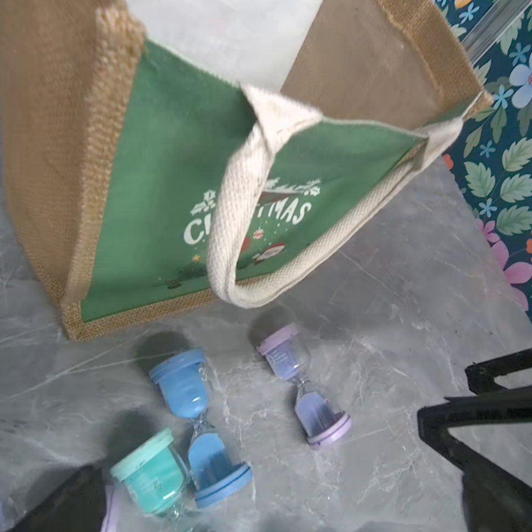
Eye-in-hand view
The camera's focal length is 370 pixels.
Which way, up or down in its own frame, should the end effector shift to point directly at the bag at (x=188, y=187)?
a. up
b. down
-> a.
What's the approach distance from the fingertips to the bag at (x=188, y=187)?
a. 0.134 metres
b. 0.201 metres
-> a.
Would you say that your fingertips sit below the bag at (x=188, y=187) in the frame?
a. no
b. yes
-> b.
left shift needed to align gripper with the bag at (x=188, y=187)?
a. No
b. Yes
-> b.
